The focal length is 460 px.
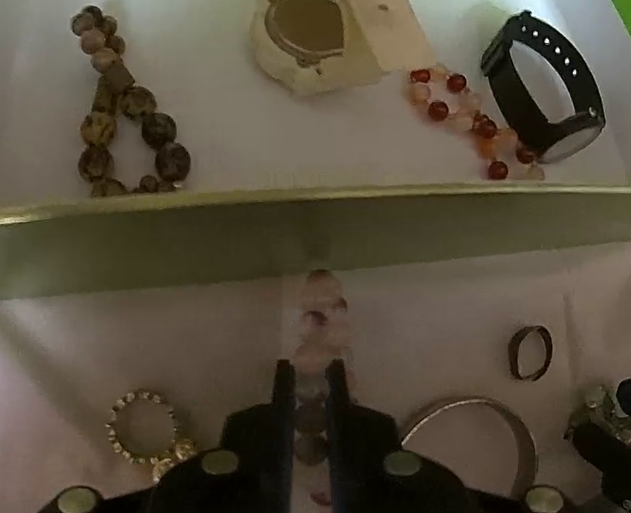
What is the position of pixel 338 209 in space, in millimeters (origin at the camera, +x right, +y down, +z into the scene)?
(4, -8, 77)

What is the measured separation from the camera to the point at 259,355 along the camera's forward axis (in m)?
0.13

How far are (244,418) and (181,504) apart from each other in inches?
1.14

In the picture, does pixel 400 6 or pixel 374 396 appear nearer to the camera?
pixel 400 6

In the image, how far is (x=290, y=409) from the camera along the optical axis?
0.323 ft

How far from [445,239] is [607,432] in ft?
0.36

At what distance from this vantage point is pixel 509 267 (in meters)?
0.16

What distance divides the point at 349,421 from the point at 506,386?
0.285 ft

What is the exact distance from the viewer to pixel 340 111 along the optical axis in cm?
15.9

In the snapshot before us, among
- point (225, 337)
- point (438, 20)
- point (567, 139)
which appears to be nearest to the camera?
point (225, 337)

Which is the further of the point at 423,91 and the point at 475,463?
the point at 423,91

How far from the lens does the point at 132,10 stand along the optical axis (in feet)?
0.48

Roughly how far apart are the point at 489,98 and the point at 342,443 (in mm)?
157

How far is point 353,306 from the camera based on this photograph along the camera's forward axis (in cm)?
14.4

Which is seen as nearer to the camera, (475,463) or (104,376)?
(104,376)

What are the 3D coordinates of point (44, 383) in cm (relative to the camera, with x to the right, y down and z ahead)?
(-7.8, 3.7, 11.4)

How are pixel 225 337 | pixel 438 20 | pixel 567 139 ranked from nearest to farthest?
1. pixel 225 337
2. pixel 567 139
3. pixel 438 20

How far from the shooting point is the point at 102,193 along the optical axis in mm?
127

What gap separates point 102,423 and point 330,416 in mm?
68

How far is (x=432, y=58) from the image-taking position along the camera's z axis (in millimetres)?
112

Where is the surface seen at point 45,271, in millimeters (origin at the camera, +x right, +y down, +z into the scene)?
(-59, 3, 89)

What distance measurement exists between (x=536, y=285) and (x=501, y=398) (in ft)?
0.15

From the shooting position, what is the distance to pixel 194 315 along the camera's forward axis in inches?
5.14
